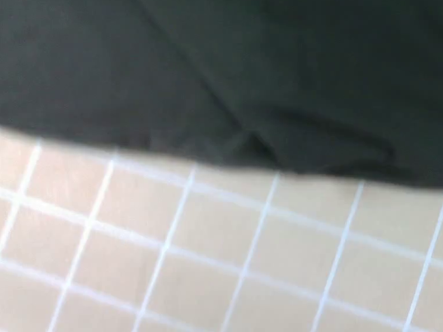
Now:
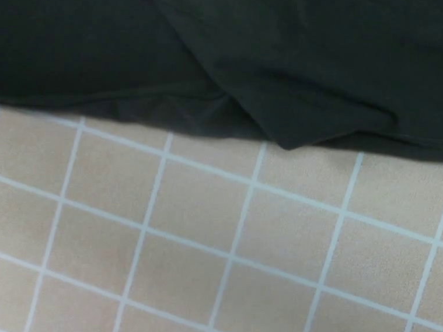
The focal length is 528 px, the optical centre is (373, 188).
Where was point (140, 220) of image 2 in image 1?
[162, 240]
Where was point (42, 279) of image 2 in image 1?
[65, 293]
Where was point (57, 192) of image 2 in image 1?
[87, 214]
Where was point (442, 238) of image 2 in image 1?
[433, 255]
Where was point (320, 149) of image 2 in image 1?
[327, 176]
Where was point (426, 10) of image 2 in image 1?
[420, 62]
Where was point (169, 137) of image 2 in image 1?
[193, 168]
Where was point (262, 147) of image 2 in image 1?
[276, 176]
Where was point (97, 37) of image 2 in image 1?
[135, 79]
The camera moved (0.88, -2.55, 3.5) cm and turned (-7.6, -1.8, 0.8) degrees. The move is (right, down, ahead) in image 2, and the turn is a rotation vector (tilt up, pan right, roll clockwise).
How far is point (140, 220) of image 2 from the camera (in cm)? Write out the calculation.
Match in image 1: (162, 240)
Lens distortion: small
Corrected for the turn = (162, 240) rotated by (7.6, 1.8, -0.8) degrees = (182, 172)
Disparity in y = 172 − 220 = -48 px
Pixels from centre = 172 − 188 = -16 px
Depth = (focal length × move down − pixels from centre × move ahead) / disparity = (528 × (-2.55) − (-16) × 3.5) / (-48) = (-1346.4 − (-56)) / (-48) = -1290.4 / (-48) = 26.9 cm
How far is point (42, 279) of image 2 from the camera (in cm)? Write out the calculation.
Match in image 1: (65, 293)
Lens distortion: small
Corrected for the turn = (65, 293) rotated by (7.6, 1.8, -0.8) degrees = (93, 224)
Disparity in y = 224 − 279 = -55 px
Pixels from centre = 224 − 188 = 36 px
Depth = (focal length × move down − pixels from centre × move ahead) / disparity = (528 × (-2.55) − 36 × 3.5) / (-55) = (-1346.4 − 126) / (-55) = -1472.4 / (-55) = 26.8 cm
